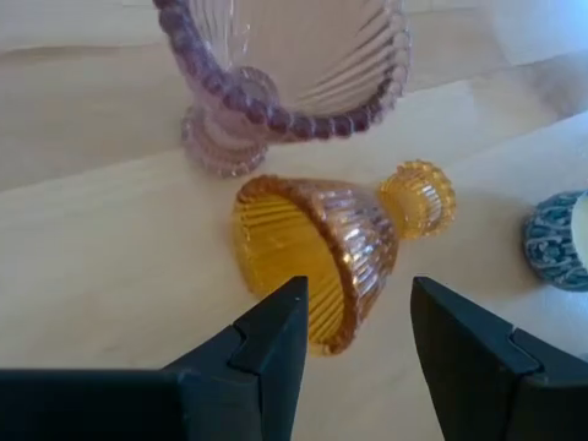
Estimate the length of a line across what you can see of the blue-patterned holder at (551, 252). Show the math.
Actual span: about 5.8 cm
Opposite edges: (577, 191), (577, 290)
Span in pixels = 290 - 191 = 99 px
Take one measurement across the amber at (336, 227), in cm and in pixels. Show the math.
Actual span: about 5.8 cm
Opposite edges: (272, 175), (390, 272)
Span in pixels = sqrt((390 - 272)^2 + (272 - 175)^2) = 153 px
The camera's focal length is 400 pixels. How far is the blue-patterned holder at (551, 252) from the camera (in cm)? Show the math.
Depth = focal length * actual span / span in pixels = 400 * 5.8 / 99 = 23.4 cm
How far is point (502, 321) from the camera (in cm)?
7.7
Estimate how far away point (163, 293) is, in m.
0.158
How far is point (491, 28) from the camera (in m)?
0.279
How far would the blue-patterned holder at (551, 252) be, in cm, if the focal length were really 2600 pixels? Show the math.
Depth = focal length * actual span / span in pixels = 2600 * 5.8 / 99 = 152.3 cm
